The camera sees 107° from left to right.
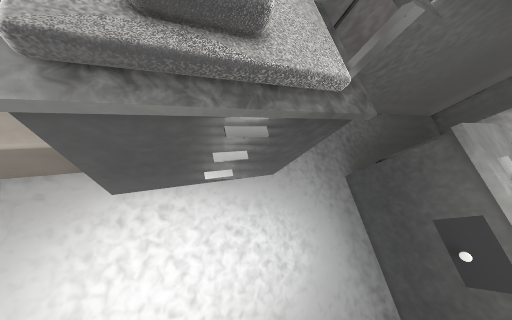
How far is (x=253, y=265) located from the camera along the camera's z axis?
1.214 m

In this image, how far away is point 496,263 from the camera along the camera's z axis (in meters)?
1.007

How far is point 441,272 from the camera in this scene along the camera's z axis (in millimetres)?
1219

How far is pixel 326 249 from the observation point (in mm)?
1454

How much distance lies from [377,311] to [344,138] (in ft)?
4.941

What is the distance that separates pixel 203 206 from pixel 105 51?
1.008 meters

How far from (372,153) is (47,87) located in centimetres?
246.1

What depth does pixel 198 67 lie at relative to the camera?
45.6 cm

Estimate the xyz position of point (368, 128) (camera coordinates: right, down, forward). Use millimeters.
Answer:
(1361, -381, 2287)

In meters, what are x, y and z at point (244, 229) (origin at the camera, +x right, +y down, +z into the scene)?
(-0.078, 0.470, 1.278)

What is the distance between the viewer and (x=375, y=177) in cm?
155.8

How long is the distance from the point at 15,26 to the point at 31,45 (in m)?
0.028

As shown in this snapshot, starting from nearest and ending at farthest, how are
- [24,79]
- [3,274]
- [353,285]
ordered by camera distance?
[24,79], [3,274], [353,285]

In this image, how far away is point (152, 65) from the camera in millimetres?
423

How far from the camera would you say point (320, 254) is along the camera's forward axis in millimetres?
1419

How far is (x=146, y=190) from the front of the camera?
3.692 feet

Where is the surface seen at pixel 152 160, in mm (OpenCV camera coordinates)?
(-417, 2, 762)

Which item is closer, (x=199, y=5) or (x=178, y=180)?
(x=199, y=5)

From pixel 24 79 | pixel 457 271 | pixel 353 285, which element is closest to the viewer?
pixel 24 79

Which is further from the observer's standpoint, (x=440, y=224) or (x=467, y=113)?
(x=467, y=113)

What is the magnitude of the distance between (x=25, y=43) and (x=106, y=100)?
0.445 ft

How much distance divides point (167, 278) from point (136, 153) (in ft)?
2.471

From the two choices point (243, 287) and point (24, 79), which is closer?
point (24, 79)
